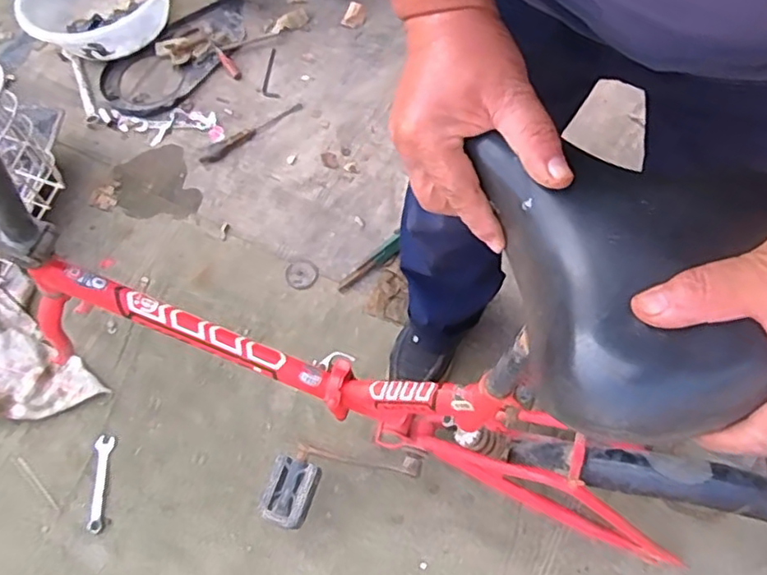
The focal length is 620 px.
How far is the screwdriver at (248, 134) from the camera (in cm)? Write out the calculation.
Edge pixels: (198, 160), (302, 108)
Real size across the view ≈ 24.3 cm
Apparent size = √((302 - 198)² + (160 - 108)²) = 116 px
Depth = focal length × real size / apparent size = 620 × 24.3 / 116 = 129.9 cm
